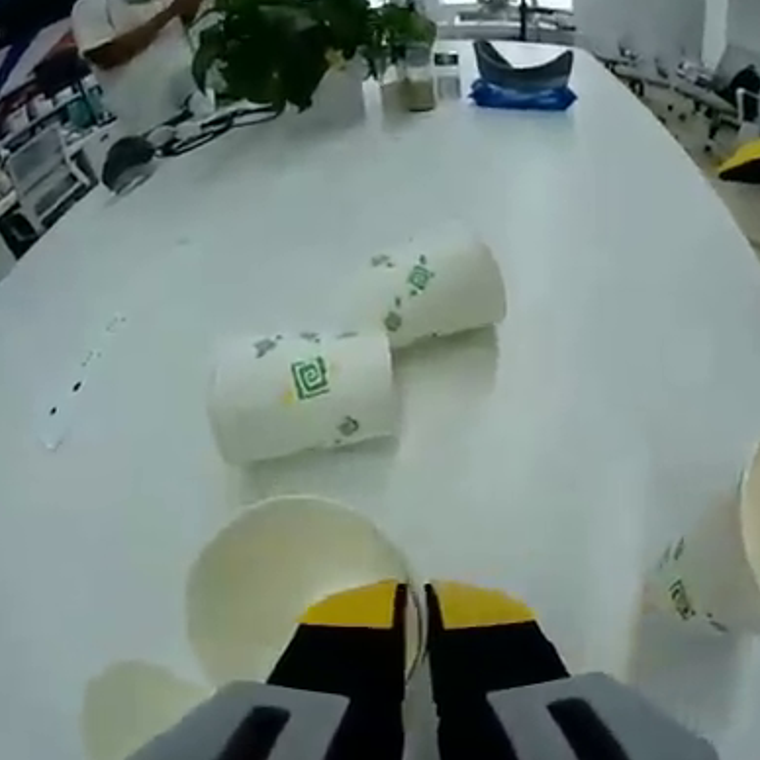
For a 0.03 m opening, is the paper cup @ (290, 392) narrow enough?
no
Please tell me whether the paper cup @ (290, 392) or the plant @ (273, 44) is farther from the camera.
the plant
